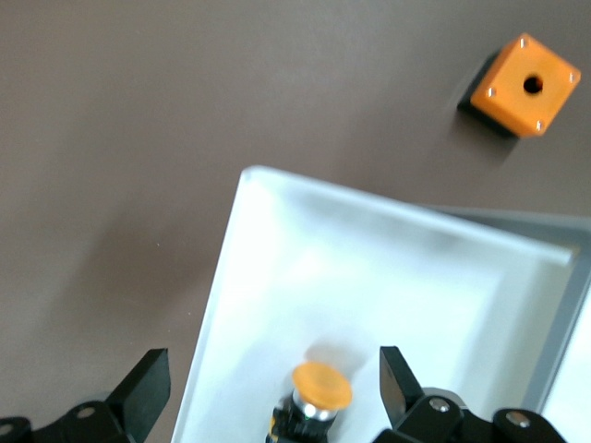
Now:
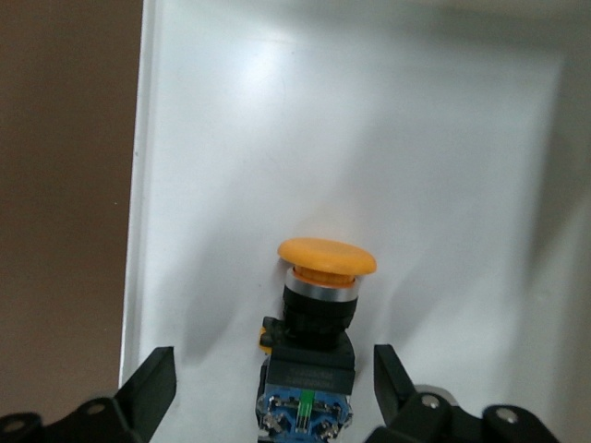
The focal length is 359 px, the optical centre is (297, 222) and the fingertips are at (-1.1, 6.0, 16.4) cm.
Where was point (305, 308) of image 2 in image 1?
[301, 420]
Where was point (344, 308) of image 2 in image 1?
[326, 423]
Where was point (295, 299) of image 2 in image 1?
[296, 411]
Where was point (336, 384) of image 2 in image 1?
out of view
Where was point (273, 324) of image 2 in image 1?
[280, 415]
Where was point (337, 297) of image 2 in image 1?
[322, 416]
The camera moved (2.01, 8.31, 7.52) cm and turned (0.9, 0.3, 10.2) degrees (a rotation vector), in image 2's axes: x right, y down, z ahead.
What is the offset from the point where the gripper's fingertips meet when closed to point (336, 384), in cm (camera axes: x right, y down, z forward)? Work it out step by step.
Match in image 1: out of view, so can't triangulate
Estimated depth ≈ 15.2 cm
Right of the camera = (x − centre x) × depth ÷ focal length = (336 − 297) × 15.2 ÷ 359 = 1.7 cm
Down from the camera = (y − centre y) × depth ÷ focal length = (384 − 222) × 15.2 ÷ 359 = 6.9 cm
From the fingertips = (right, down, depth) − fingertips = (1.7, 6.9, 15.2) − (-1.1, 6.0, 16.4) = (2.8, 0.9, -1.2) cm
Between the fingers? maybe
